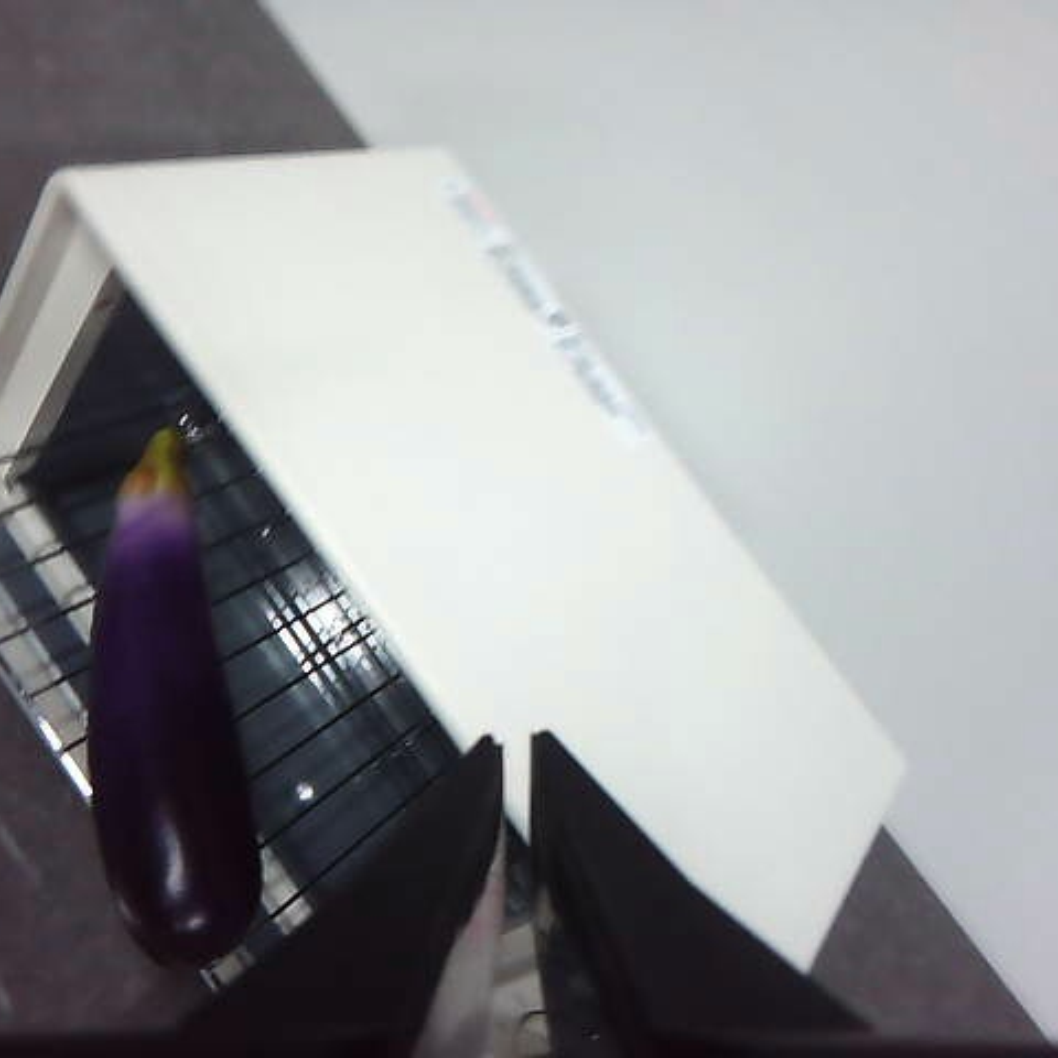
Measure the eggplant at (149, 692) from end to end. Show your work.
Physical size ≈ 16.5 cm
Edge pixels: (116, 513), (200, 964)
Size in pixels = sqrt((200 - 116)^2 + (964 - 513)^2) = 459 px
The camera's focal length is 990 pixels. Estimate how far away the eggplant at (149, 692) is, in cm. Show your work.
Distance from the camera = focal length * physical size / size in pixels = 990 * 16.5 / 459 = 35.6 cm
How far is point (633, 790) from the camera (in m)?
0.330
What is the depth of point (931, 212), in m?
0.587
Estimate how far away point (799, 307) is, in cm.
64.9
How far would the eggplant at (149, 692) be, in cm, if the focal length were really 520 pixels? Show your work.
Distance from the camera = focal length * physical size / size in pixels = 520 * 16.5 / 459 = 18.7 cm
